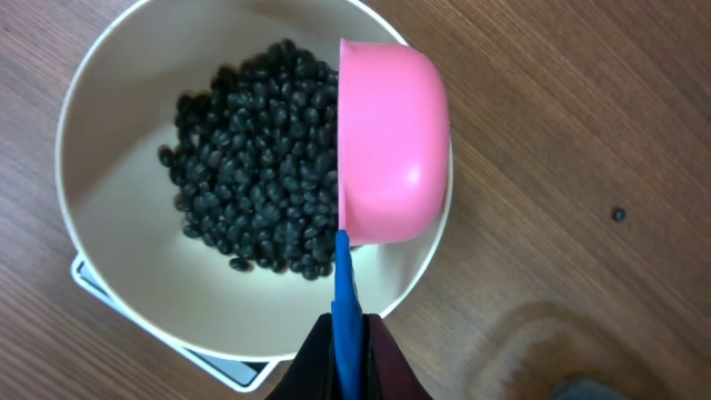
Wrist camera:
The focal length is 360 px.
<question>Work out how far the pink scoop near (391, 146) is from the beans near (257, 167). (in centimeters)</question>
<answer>Approx. 10.3 centimeters.</answer>
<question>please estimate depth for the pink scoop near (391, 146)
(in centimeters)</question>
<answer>Approx. 11.7 centimeters.</answer>
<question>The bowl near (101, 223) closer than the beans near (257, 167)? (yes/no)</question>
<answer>Yes.</answer>
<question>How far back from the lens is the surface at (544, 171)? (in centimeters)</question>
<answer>Approx. 26.6 centimeters.</answer>
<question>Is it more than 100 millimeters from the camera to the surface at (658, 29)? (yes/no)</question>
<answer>Yes.</answer>
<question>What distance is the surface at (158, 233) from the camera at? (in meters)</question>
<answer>Approx. 0.194 meters.</answer>
